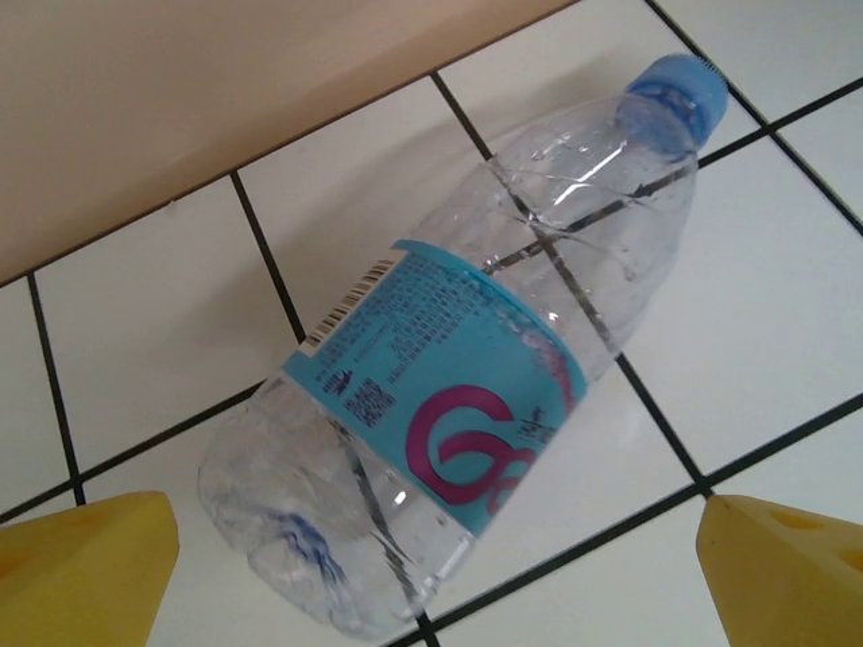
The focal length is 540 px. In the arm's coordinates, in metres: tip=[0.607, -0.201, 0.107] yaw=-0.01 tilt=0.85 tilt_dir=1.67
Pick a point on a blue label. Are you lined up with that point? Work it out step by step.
Blue label: pixel (429, 360)
Spot straight below the gripper: (449, 524)
Gap right in the image ≈ -0.003 m
Gap up in the image ≈ 0.034 m
Image right, in the arm's axes = (cos(yaw), sin(yaw)) = (cos(-0.01), sin(-0.01)) = (1.000, -0.010)
Image up, in the arm's axes = (-sin(yaw), cos(yaw)) = (0.010, 1.000)
Move = gap right × image right + gap up × image up = -0.003 × (1.000, -0.010) + 0.034 × (0.010, 1.000) = (-0.003, 0.034) m
Target = tip + move = (0.607, -0.201) + (-0.003, 0.034) = (0.604, -0.167) m
Length of the move = √((-0.003)² + 0.034²) = 0.034 m
Lined up (within 0.02 m)? 0.034 ≥ 0.02, so no
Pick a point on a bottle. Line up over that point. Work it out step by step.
Bottle: pixel (360, 472)
Spot straight below the gripper: (449, 524)
Gap right in the image ≈ -0.019 m
Gap up in the image ≈ 0.010 m
Image right, in the arm's axes = (cos(yaw), sin(yaw)) = (cos(-0.01), sin(-0.01)) = (1.000, -0.010)
Image up, in the arm's axes = (-sin(yaw), cos(yaw)) = (0.010, 1.000)
Move = gap right × image right + gap up × image up = -0.019 × (1.000, -0.010) + 0.010 × (0.010, 1.000) = (-0.019, 0.010) m
Target = tip + move = (0.607, -0.201) + (-0.019, 0.010) = (0.588, -0.191) m
Length of the move = √((-0.019)² + 0.010²) = 0.021 m
Already lined up (within 0.02 m)? 0.021 ≥ 0.02, so no
